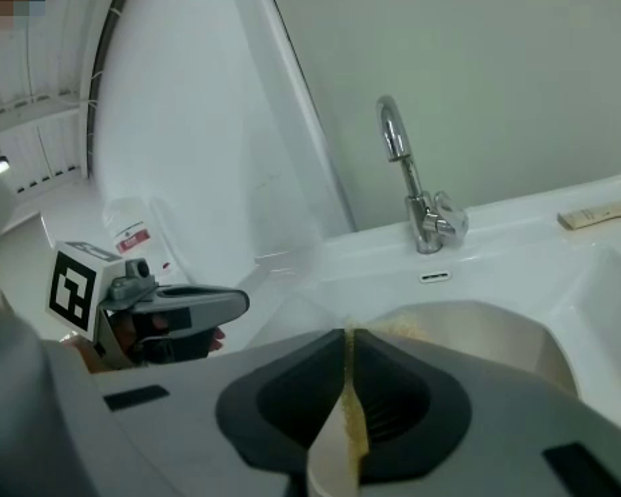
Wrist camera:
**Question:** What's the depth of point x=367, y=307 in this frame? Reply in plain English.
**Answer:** The depth of point x=367, y=307 is 37.8 cm.

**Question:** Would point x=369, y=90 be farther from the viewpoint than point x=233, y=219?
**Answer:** no

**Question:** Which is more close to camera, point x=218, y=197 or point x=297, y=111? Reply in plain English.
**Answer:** Looking at point x=218, y=197 and point x=297, y=111, the camera sits closer to point x=297, y=111.

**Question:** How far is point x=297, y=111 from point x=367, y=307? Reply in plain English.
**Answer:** The Euclidean distance from point x=297, y=111 to point x=367, y=307 measures 52.3 cm.

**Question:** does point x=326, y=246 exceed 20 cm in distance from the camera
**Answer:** yes

